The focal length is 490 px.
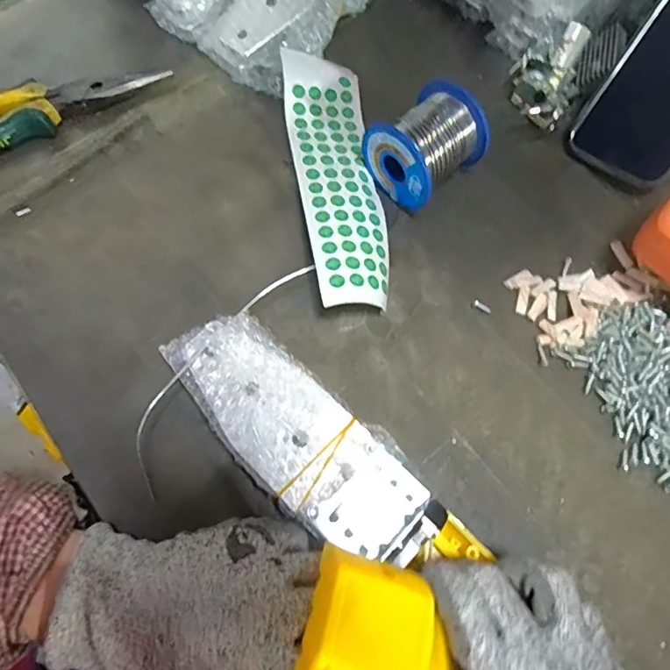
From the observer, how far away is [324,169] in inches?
13.71

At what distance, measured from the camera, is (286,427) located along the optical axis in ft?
0.905

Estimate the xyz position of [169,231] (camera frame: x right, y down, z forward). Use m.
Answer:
(-0.118, -0.074, 0.349)

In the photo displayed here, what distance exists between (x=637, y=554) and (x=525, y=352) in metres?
0.134

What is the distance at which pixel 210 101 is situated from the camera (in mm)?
390

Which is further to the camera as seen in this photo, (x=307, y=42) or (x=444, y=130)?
(x=307, y=42)

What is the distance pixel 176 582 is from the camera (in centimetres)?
23.4

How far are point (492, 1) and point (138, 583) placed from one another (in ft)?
1.571

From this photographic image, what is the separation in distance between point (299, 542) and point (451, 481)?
0.339 feet

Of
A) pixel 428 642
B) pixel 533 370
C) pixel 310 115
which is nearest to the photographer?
pixel 428 642

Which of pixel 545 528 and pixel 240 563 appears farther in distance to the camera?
pixel 545 528

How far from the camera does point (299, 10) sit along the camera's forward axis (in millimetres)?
375

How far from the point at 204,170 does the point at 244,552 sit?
0.267m

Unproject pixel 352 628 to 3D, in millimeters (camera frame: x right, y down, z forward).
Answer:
(7, 117, 195)

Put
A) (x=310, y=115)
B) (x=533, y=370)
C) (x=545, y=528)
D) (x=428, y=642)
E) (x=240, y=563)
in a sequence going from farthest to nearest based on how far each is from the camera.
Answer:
1. (x=310, y=115)
2. (x=533, y=370)
3. (x=545, y=528)
4. (x=240, y=563)
5. (x=428, y=642)

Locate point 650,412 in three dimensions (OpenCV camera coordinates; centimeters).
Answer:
(19.9, 4.9, 30.8)

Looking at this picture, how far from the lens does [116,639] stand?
231mm

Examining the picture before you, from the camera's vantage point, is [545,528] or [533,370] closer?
[545,528]

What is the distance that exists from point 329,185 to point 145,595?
0.881ft

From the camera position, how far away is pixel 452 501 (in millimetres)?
298

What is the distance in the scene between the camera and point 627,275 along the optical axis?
0.341 metres

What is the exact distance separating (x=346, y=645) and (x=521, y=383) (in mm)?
197

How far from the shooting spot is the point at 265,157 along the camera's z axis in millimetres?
367
